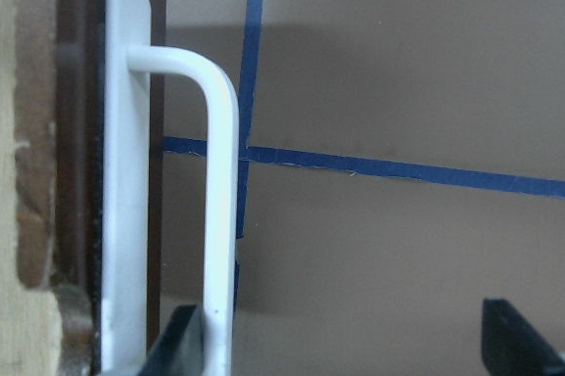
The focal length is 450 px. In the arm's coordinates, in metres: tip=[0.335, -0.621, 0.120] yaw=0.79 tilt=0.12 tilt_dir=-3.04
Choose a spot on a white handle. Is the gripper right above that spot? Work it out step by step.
White handle: pixel (131, 57)
Spot straight below the gripper: (345, 237)
Gap right in the image ≈ -0.058 m
Gap up in the image ≈ 0.086 m
Image right, in the arm's axes = (cos(yaw), sin(yaw)) = (cos(0.79), sin(0.79)) = (0.704, 0.710)
Image up, in the arm's axes = (-sin(yaw), cos(yaw)) = (-0.710, 0.704)
Move = gap right · image right + gap up · image up = -0.058 · (0.704, 0.710) + 0.086 · (-0.710, 0.704) = (-0.102, 0.019) m
Target = tip + move = (0.335, -0.621) + (-0.102, 0.019) = (0.233, -0.602) m
Distance to move = √((-0.102)² + 0.019²) = 0.104 m
Lined up (within 0.02 m)? 0.104 ≥ 0.02, so no
